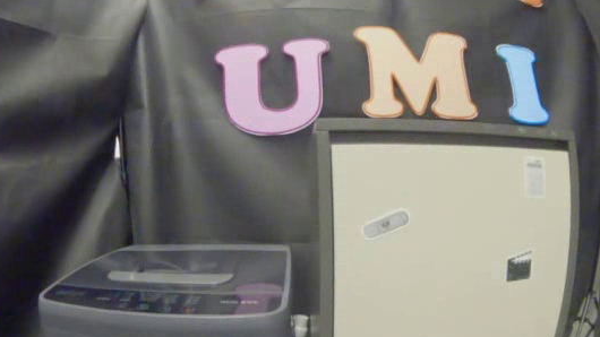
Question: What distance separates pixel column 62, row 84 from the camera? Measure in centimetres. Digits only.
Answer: 66.3

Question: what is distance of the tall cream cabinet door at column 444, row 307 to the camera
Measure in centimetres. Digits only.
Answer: 39.2

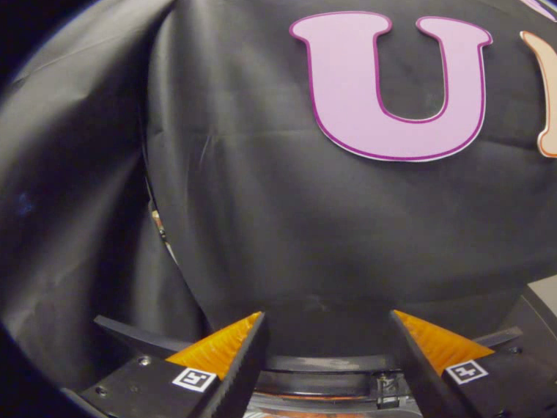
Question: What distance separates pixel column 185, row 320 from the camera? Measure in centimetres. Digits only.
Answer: 35.4

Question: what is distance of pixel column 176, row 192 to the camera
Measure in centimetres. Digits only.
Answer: 32.6

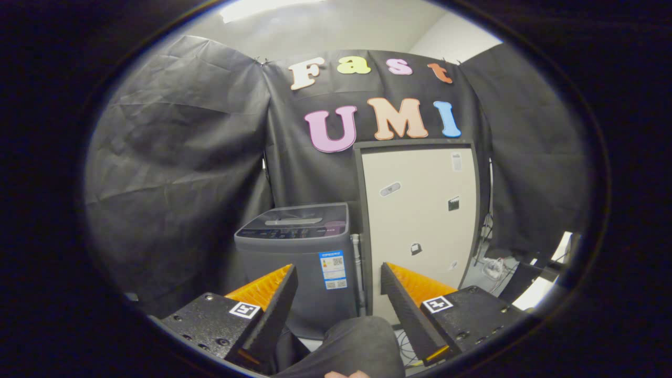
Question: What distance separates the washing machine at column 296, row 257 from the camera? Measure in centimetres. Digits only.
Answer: 40.7

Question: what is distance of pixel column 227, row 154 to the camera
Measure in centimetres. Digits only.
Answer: 60.7

